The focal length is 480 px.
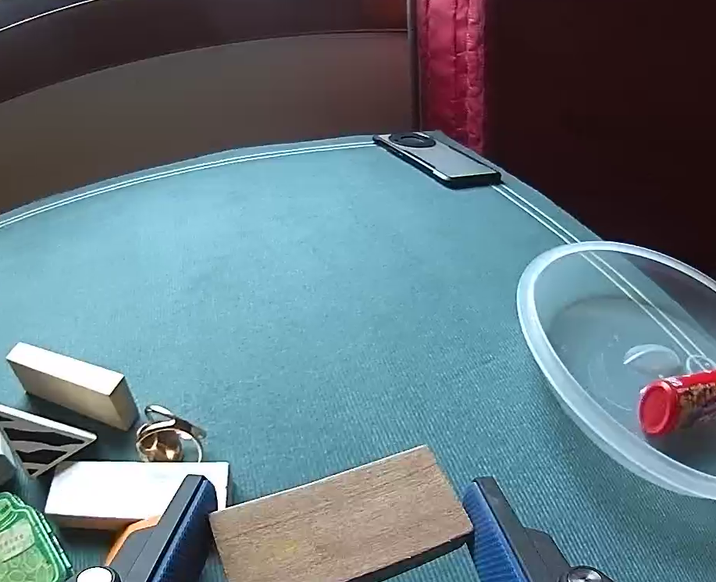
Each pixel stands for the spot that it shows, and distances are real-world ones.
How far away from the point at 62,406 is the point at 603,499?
11.75 inches

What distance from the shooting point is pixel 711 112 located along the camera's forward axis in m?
0.69

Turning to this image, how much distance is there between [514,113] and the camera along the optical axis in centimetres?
55.1

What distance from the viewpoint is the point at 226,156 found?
0.54 metres

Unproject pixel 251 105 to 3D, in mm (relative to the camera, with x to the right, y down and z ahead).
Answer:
(-158, -285, 682)

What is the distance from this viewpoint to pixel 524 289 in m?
0.28

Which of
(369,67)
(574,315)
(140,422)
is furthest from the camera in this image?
(369,67)

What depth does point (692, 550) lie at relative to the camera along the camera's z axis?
17.1 cm

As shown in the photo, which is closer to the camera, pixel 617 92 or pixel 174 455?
pixel 174 455

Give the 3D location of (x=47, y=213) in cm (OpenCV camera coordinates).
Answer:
(-34.0, -9.7, 44.9)

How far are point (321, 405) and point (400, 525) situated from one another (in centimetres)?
15.3

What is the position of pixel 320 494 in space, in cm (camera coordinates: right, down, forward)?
(-0.8, 4.6, 10.2)

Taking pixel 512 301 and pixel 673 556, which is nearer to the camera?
pixel 673 556

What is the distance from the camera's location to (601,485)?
0.21m

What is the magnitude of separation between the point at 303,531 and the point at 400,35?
0.78 m

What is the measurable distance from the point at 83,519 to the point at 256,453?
0.09m

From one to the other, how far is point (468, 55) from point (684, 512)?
533 millimetres

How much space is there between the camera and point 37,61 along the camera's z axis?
524 millimetres

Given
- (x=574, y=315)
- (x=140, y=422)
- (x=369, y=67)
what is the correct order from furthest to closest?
(x=369, y=67), (x=574, y=315), (x=140, y=422)

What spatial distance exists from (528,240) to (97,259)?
36.6 cm

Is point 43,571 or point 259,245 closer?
point 43,571

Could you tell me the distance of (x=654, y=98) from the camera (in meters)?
0.61

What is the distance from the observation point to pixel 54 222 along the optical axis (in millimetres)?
429
